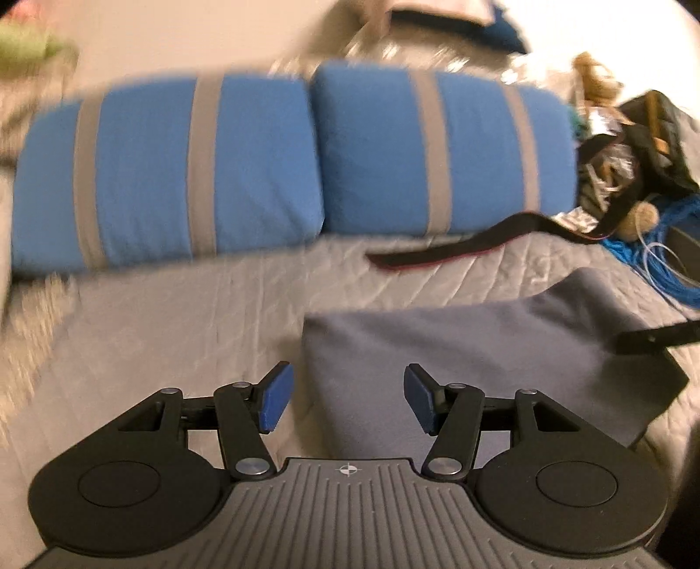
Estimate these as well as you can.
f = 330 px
Q1. which of the grey-blue garment located at column 460, row 350 and the quilted grey bedspread located at column 197, row 307 does the camera see from farther away
A1. quilted grey bedspread

Q2. Please report the distance between the lens and the spot at column 434, row 176. Give it in cm. Roughly is fine.
A2. 52

Q3. The spot at column 364, row 131 or the spot at column 117, row 324, farther from camera?
A3. spot at column 364, row 131

Q4. Can you tell how far the spot at column 445, row 162 is from the camera, in cm? Roughly is fine.
A4. 51

Q5. What's the z-distance of the spot at column 435, row 332 from the camera, in cm? Roughly is fine.
A5. 28

Q6. Camera-to-spot at column 85, row 373 range, in cm? Roughly is fine.
A6. 27

